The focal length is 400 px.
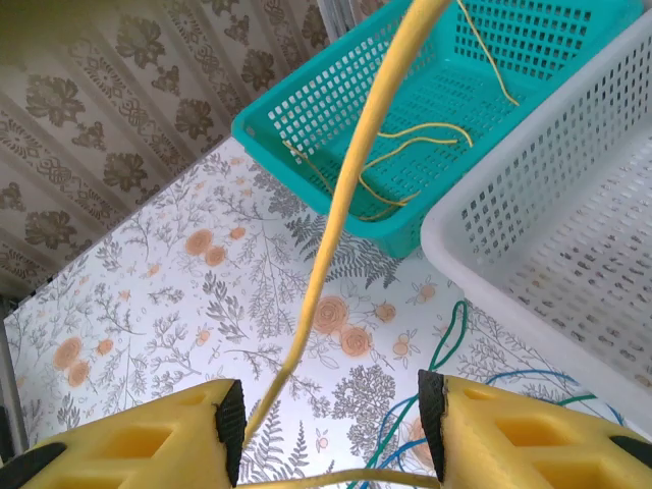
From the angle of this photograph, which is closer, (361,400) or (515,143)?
(515,143)

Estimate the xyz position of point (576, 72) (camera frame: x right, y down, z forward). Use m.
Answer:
(0.206, -0.143, 0.328)

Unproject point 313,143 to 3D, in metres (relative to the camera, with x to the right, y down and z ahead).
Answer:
(-0.020, -0.130, 0.511)

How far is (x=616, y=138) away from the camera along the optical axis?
1.240ft

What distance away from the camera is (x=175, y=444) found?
64 mm

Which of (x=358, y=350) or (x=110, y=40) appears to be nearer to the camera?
(x=358, y=350)

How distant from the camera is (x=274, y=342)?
0.396m

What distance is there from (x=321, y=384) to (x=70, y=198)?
0.499 metres

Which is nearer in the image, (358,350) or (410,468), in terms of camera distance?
(410,468)

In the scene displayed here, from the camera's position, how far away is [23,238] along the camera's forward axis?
0.589 m

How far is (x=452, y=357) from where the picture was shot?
335mm

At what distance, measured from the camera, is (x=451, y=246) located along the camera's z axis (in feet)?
0.965

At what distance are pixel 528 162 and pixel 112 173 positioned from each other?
58.9cm

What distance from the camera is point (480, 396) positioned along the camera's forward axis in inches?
3.07

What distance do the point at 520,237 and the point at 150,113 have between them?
554mm

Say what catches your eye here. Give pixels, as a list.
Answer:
- yellow cable (341, 194)

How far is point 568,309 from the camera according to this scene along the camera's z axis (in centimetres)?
32.2

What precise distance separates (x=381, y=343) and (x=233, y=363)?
15.0 centimetres
